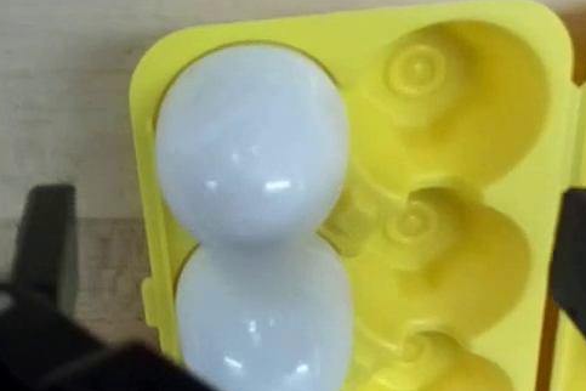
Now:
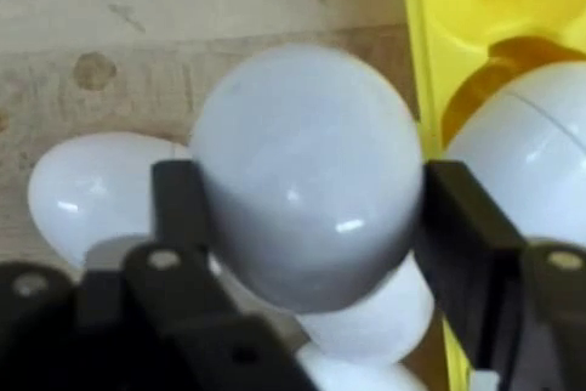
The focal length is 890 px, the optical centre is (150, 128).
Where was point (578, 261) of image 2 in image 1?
on the gripper
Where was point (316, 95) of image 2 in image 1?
out of view
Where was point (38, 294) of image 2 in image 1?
on the gripper
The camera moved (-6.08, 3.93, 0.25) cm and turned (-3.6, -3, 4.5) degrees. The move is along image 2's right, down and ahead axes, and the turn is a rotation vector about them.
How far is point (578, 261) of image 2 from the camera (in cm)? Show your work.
Match in image 1: it moves with the camera, so can't triangulate
Depth ~ 12.7 cm
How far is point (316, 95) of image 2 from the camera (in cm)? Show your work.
Match in image 1: out of view, so can't triangulate
Depth ~ 15.9 cm
